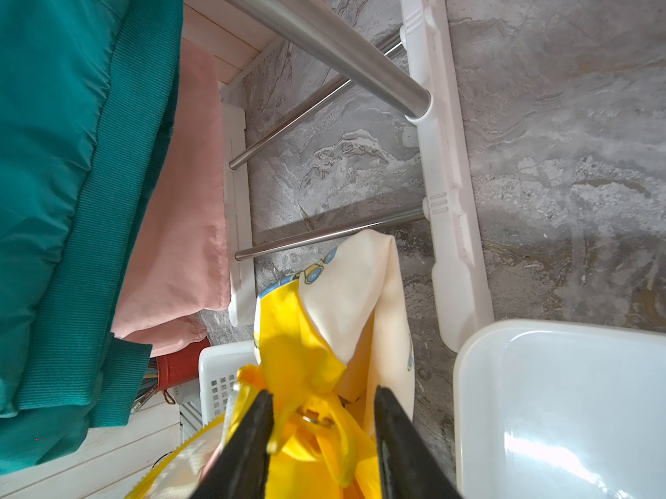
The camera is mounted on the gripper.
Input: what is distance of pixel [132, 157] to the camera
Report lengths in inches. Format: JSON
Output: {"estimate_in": 8.7}
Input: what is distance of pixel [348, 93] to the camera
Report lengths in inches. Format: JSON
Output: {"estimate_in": 14.0}
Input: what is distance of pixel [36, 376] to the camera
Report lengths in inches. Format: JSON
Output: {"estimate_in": 7.2}
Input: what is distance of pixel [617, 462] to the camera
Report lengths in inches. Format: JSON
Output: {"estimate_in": 8.0}
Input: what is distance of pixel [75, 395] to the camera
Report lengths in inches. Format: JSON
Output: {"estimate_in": 7.7}
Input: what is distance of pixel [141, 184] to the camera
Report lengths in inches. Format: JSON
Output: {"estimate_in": 9.0}
